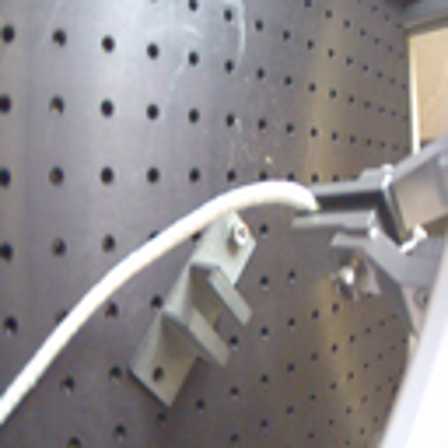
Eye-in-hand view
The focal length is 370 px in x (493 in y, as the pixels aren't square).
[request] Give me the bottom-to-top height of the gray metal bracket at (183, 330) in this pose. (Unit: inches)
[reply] 1.2 inches.
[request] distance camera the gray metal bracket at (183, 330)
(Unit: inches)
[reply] 7.0 inches.
